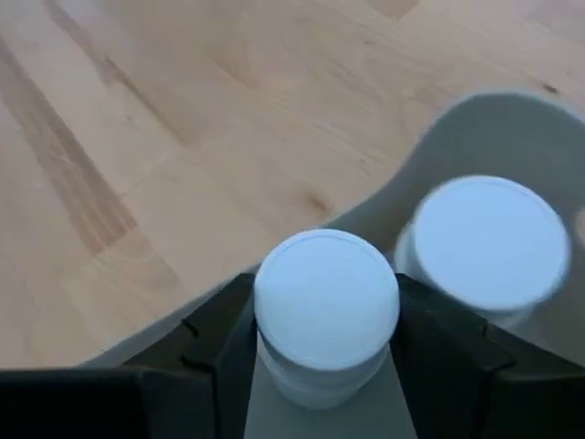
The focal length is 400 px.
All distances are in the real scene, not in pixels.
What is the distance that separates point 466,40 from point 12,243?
0.26m

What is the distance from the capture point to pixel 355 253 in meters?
0.10

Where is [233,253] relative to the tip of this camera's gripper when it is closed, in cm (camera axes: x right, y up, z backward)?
(-3.5, 0.3, -7.2)

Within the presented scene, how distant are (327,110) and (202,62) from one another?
3.37 inches

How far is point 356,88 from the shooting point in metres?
0.21

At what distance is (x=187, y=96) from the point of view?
0.23 metres

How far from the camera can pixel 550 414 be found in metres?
0.05

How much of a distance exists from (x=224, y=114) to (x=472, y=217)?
155mm

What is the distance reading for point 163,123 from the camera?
0.22 m

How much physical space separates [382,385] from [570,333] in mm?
73

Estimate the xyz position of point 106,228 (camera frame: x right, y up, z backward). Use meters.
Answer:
(-0.094, -0.005, -0.195)

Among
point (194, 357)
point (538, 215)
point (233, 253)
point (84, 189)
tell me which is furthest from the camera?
point (84, 189)

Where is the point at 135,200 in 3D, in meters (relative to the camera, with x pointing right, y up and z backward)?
(-0.080, 0.010, -0.200)

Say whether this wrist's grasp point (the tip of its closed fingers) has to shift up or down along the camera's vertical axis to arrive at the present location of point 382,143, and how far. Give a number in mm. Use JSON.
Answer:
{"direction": "up", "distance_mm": 56}

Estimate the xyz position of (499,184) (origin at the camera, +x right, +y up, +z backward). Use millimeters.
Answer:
(52, 9, -101)

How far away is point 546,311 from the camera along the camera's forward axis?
0.15m

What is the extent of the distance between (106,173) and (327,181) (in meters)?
0.12

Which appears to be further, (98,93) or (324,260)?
(98,93)

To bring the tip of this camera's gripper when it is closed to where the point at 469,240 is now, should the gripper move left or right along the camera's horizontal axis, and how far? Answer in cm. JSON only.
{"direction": "right", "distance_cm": 3.5}

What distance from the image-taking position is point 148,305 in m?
0.17

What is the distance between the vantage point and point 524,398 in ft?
0.17

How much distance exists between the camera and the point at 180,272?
18.0 cm

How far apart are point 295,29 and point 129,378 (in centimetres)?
24.1

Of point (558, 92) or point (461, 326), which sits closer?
point (461, 326)

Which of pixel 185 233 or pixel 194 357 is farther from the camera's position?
pixel 185 233

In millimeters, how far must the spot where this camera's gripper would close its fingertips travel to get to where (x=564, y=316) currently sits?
107

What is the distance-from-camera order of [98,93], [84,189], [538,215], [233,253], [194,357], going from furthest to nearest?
[98,93]
[84,189]
[233,253]
[538,215]
[194,357]
